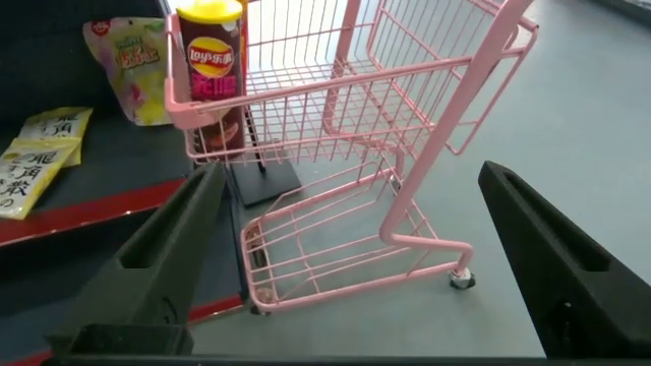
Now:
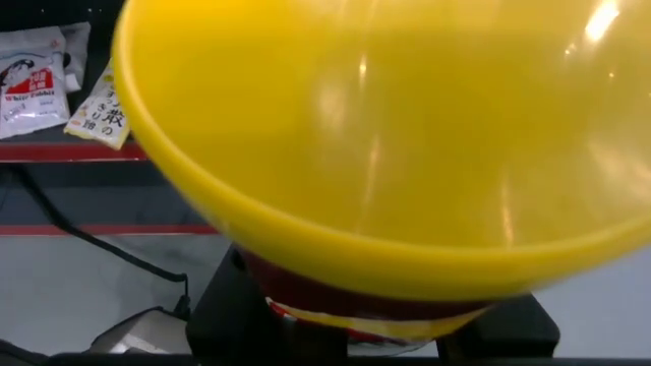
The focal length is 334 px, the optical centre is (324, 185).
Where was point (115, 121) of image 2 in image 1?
[17, 191]
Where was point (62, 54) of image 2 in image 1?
out of view
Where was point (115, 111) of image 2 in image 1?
[18, 182]
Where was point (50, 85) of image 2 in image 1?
out of view
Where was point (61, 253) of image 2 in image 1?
out of view
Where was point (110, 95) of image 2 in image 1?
[12, 169]
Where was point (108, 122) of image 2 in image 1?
[8, 194]
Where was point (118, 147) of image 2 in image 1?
[22, 217]
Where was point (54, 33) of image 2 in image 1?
out of view
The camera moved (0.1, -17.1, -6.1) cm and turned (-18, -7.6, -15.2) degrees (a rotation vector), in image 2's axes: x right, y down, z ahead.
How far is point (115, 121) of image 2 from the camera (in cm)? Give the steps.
In image 1: (17, 191)
Lens distortion: small
With the camera's turn undone = (17, 191) rotated by (18, 7.6, 15.2) degrees = (92, 14)
Disparity in y = 14 − 121 = -107 px
Pixels from centre = 14 − 185 = -171 px
Depth = (focal length × move down − pixels from centre × move ahead) ÷ disparity = (334 × (-17.1) − (-171) × (-6.1)) ÷ (-107) = (-5711.4 − 1043.1) ÷ (-107) = -6754.5 ÷ (-107) = 63.1 cm
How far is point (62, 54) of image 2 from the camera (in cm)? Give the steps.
In image 1: out of view, so can't triangulate
Depth ≈ 67.8 cm
